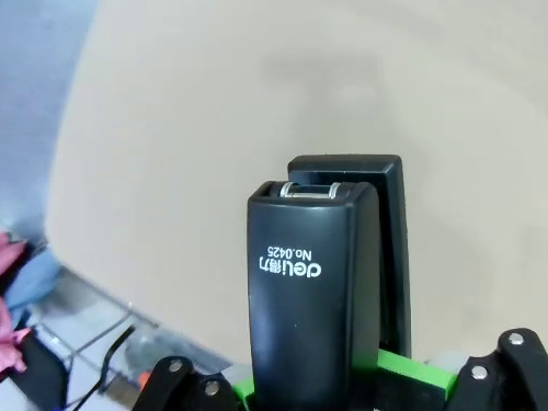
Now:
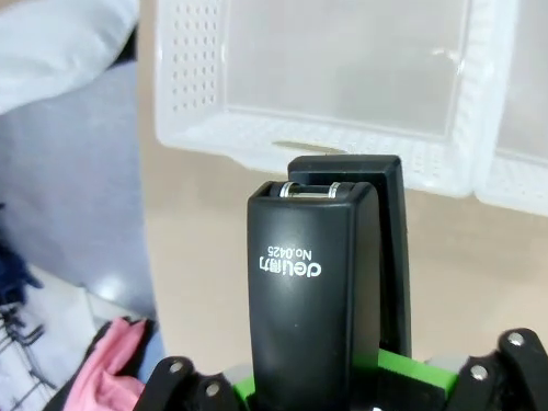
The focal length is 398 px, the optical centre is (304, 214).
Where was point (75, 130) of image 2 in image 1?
[24, 18]
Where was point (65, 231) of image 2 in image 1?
out of view
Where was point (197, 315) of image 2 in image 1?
[124, 94]
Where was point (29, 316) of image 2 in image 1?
out of view
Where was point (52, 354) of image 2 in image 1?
out of view
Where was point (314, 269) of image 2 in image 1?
moved
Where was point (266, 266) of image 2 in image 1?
moved
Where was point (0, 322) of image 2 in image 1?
out of view
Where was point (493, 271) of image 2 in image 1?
[523, 92]
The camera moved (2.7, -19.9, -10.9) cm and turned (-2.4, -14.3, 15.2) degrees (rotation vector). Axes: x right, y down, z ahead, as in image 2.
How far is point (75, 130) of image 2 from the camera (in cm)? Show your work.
In image 1: (24, 18)
Lens distortion: too large to triangulate
Depth by eye ≈ 156.6 cm
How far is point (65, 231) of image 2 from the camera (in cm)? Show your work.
In image 1: out of view, so can't triangulate
Depth by eye ≈ 187.3 cm
